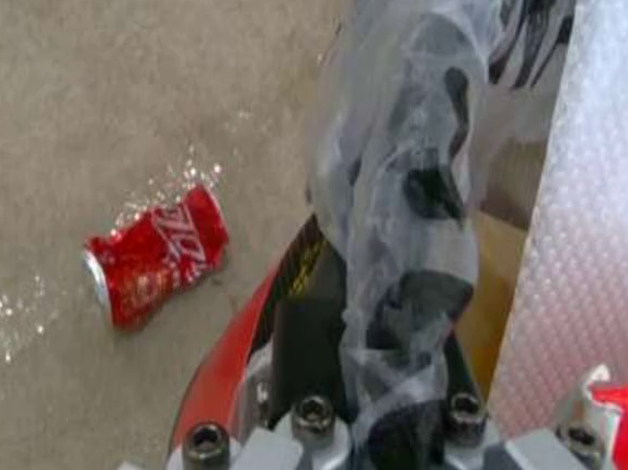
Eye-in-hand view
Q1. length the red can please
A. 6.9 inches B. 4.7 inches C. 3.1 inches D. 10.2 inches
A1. B

